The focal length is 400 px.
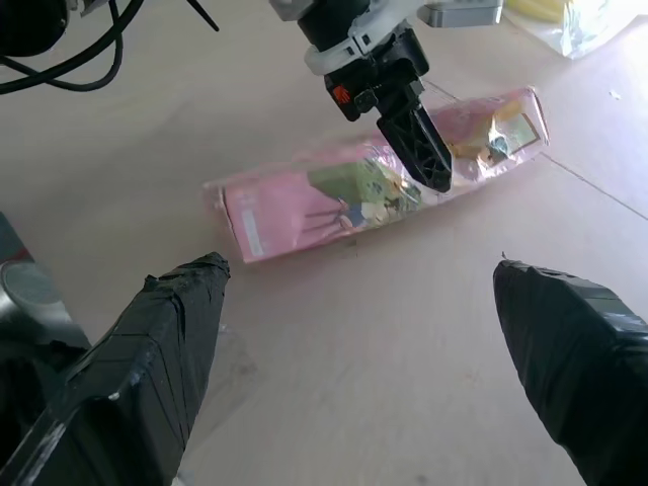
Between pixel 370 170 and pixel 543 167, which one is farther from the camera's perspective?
pixel 543 167

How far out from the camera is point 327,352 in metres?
0.266

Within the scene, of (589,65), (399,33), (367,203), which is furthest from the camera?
(589,65)

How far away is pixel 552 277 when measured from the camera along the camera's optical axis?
8.0cm

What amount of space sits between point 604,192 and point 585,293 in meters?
0.359

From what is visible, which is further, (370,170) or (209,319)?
(370,170)

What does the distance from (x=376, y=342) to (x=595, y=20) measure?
0.460 metres

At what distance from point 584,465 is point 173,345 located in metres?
0.074

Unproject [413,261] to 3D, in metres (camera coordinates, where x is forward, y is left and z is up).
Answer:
(0.308, -0.073, -0.015)

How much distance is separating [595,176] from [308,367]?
1.050 ft

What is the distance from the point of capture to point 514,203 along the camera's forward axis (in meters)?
0.345

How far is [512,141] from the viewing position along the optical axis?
325 millimetres

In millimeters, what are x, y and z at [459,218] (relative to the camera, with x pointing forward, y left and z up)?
(332, -117, 21)

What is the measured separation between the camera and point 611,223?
0.340 meters

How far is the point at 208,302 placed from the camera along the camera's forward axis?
0.291ft

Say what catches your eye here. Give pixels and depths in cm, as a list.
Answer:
- packet [334,203]: 28.3 cm

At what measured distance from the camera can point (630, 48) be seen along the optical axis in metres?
0.483

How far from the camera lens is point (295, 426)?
0.787 feet
